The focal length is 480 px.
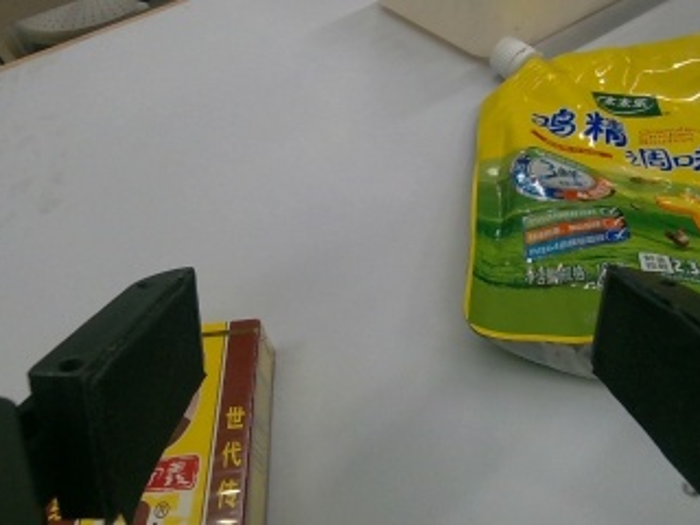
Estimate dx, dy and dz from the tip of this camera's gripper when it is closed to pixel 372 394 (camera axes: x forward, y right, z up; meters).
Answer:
(0.056, -0.001, -0.040)

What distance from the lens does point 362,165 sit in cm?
24.5

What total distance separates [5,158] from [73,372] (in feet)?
0.96

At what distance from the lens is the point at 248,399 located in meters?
0.15

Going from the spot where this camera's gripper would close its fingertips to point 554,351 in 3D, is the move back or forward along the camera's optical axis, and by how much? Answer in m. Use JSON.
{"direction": "forward", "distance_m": 0.037}

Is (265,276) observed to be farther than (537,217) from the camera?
Yes

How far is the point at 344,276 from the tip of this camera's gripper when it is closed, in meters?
0.09

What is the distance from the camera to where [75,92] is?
0.32m

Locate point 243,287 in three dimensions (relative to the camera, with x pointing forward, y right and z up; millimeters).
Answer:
(206, -46, -11)

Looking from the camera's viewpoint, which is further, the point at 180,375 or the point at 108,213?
the point at 108,213

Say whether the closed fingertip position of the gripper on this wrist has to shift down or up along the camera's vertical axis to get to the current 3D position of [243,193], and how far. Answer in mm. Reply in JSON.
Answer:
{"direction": "up", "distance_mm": 43}

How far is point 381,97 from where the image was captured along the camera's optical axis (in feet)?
0.92

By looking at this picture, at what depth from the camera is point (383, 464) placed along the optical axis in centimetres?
15.5

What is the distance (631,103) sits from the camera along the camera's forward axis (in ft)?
0.80

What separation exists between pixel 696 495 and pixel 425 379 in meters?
0.09

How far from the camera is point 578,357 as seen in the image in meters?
0.15

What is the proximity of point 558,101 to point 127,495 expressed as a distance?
0.25m

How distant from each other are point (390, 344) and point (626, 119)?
170mm

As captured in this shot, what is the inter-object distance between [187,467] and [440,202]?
15.2cm

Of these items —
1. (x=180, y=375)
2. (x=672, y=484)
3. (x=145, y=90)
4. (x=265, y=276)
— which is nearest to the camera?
(x=180, y=375)

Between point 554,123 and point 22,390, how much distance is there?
0.26 meters

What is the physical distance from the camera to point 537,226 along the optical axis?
17.4cm

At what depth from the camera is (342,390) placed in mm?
172

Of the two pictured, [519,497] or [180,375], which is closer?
[180,375]

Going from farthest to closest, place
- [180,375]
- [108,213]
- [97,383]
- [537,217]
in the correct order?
[108,213], [537,217], [180,375], [97,383]

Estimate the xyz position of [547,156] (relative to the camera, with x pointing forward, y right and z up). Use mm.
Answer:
(206, 86, 46)

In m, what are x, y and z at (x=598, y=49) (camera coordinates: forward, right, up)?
(0.287, 0.151, 0.130)
